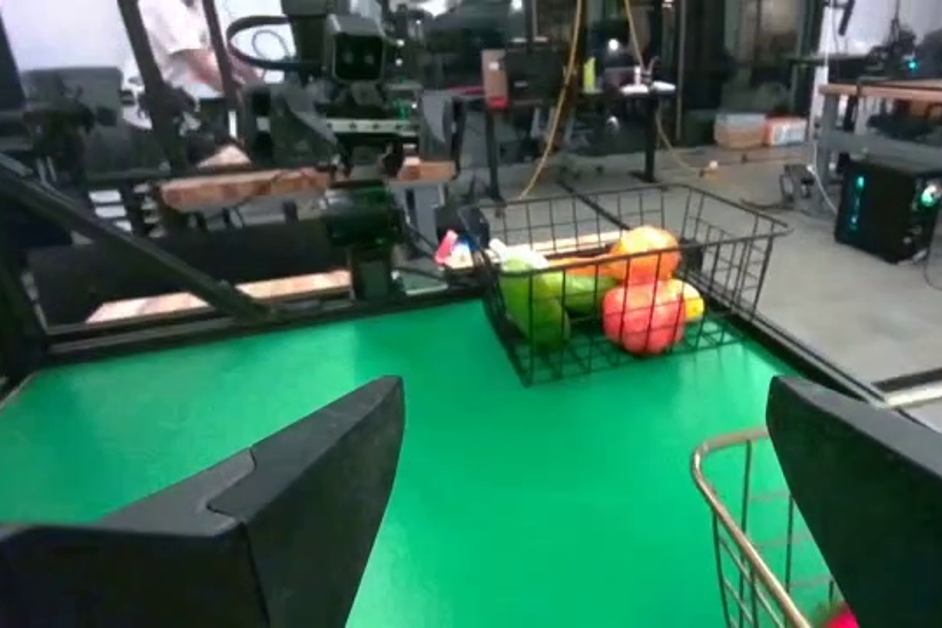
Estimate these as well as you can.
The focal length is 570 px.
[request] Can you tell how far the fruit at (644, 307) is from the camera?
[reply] 508 mm
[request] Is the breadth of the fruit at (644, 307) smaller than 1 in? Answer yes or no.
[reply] no
